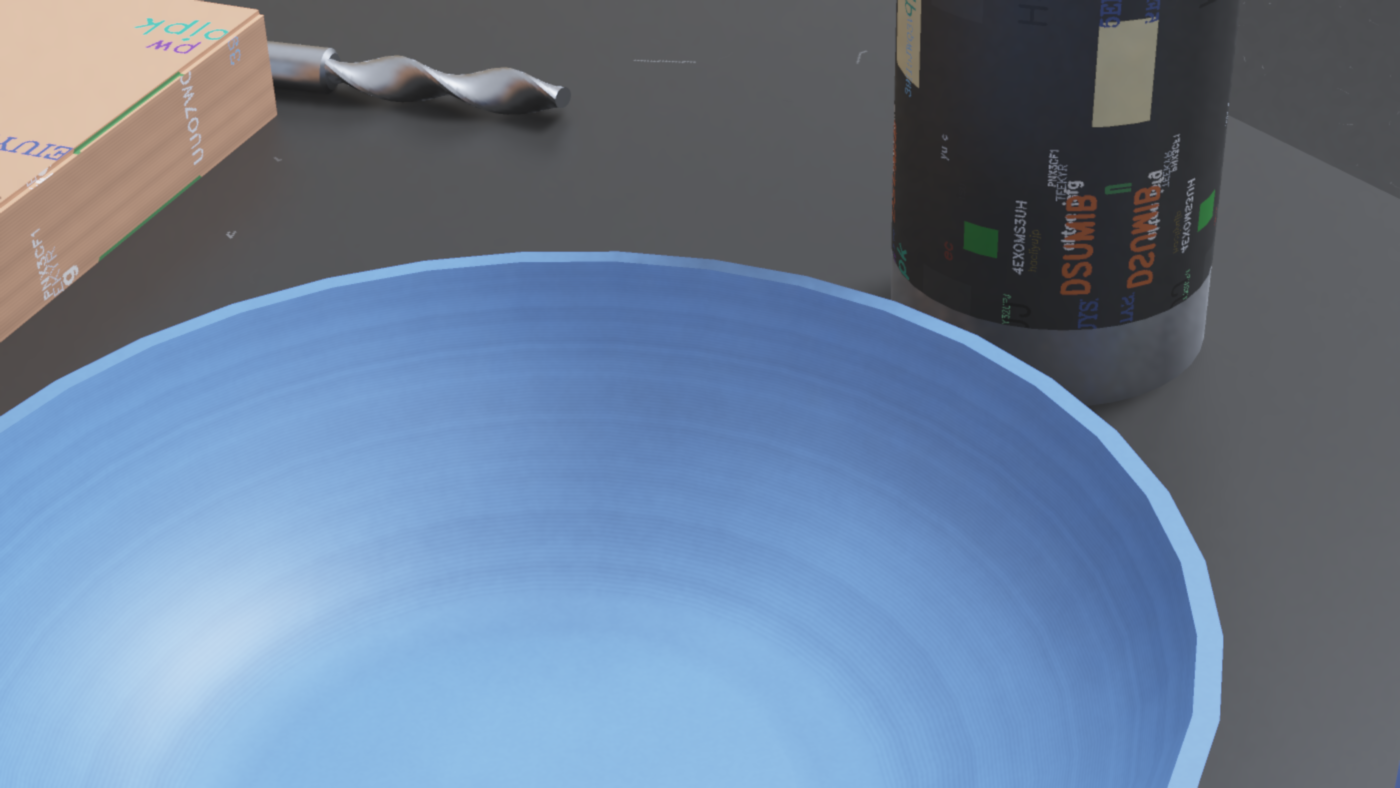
Looking at this photo, what's the depth of the point at (x=65, y=27)? Answer in mm. A rough figure will do. 471
How far back from the lens is the point at (x=584, y=675)? Answer in mm. A rough figure will do. 328
Which would the camera see as farther away: the point at (x=1160, y=618) or the point at (x=950, y=175)? point at (x=950, y=175)
Can you measure the point at (x=774, y=440) to the point at (x=377, y=590)? Answer in mm. A rough figure will do. 62
I'd like to know the distance between the point at (x=584, y=675) and the point at (x=950, y=175). Answer in mm. A rough figure will do. 104
At what distance from the camera does the point at (x=828, y=763) appear? Answer in mm. A rough figure will do. 311
